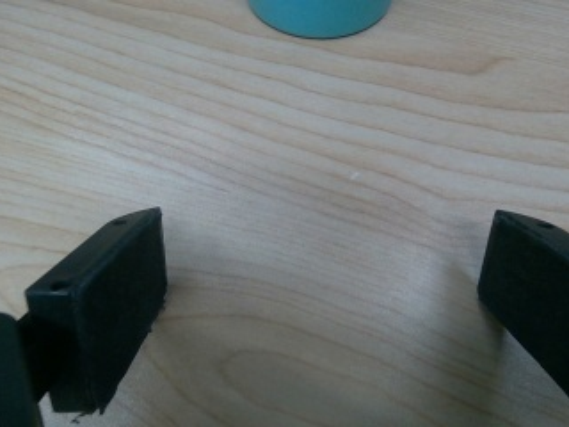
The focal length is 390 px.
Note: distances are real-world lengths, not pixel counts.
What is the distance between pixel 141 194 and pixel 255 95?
50mm

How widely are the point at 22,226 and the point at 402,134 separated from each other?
0.116m

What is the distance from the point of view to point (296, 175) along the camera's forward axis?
0.377 feet

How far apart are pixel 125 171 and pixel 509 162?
4.57 inches

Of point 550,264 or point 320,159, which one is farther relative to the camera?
point 320,159

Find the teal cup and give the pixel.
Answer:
(320, 16)

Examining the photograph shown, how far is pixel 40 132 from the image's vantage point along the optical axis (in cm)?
12.4

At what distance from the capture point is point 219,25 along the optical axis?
147 millimetres

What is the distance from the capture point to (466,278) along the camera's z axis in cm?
10.0

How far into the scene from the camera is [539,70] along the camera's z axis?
0.441 ft

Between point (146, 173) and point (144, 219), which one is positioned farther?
point (146, 173)

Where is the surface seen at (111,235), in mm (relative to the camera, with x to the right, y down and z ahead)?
(-32, 4, 70)

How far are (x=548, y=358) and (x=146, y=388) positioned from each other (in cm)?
8.3

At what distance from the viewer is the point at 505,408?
0.282 ft

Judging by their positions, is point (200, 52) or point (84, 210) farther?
point (200, 52)

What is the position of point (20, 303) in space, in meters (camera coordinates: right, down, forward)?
(-0.067, 0.023, 0.098)

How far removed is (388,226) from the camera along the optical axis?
0.351ft

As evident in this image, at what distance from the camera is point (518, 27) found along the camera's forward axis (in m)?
0.145
